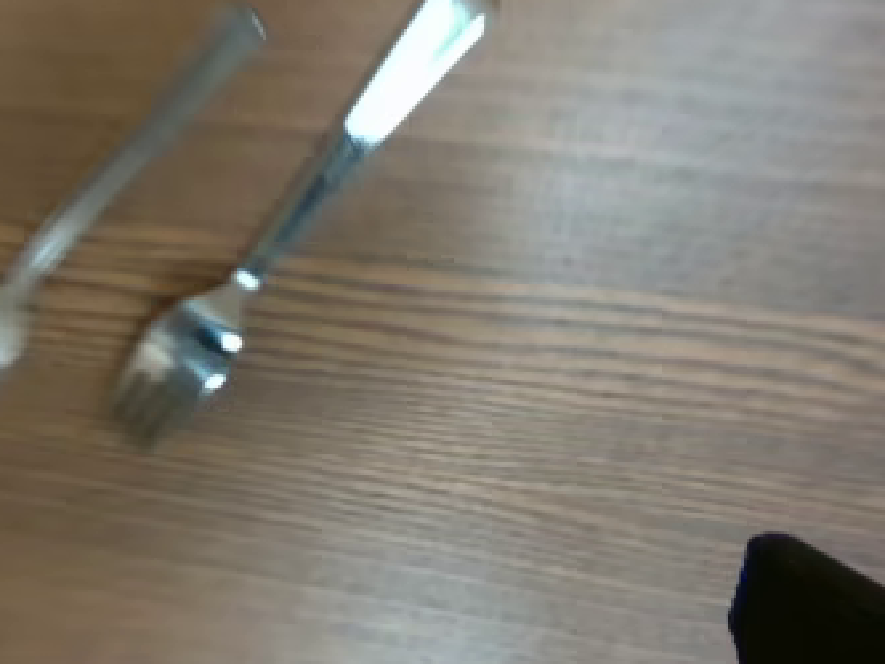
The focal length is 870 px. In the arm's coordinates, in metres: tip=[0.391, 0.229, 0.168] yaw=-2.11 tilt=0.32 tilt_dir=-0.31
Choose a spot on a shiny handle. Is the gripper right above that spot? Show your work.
Shiny handle: pixel (320, 197)
Where the gripper would land: (363, 280)
Offset right in the picture ≈ -0.014 m
Offset up in the picture ≈ 0.025 m
Picture right, in the arm's axes = (cos(yaw), sin(yaw)) = (cos(-2.11), sin(-2.11)) = (-0.513, -0.858)
Picture up, in the arm's axes = (-sin(yaw), cos(yaw)) = (0.858, -0.513)
Move = offset right × picture right + offset up × picture up = -0.014 × (-0.513, -0.858) + 0.025 × (0.858, -0.513) = (0.029, -0.001) m
Goal = tip + move = (0.391, 0.229) + (0.029, -0.001) = (0.420, 0.228) m
Length of the move = √(0.029² + (-0.001)²) = 0.029 m
Lined up (within 0.02 m)? 0.029 ≥ 0.02, so no
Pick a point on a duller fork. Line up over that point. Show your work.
Duller fork: pixel (89, 197)
Where the gripper would land: (363, 280)
Offset right in the picture ≈ -0.088 m
Offset up in the picture ≈ 0.024 m
Picture right, in the arm's axes = (cos(yaw), sin(yaw)) = (cos(-2.11), sin(-2.11)) = (-0.513, -0.858)
Picture up, in the arm's axes = (-sin(yaw), cos(yaw)) = (0.858, -0.513)
Move = offset right × picture right + offset up × picture up = -0.088 × (-0.513, -0.858) + 0.024 × (0.858, -0.513) = (0.066, 0.063) m
Goal = tip + move = (0.391, 0.229) + (0.066, 0.063) = (0.457, 0.292) m
Length of the move = √(0.066² + 0.063²) = 0.091 m
Already lined up (within 0.02 m)? 0.091 ≥ 0.02, so no
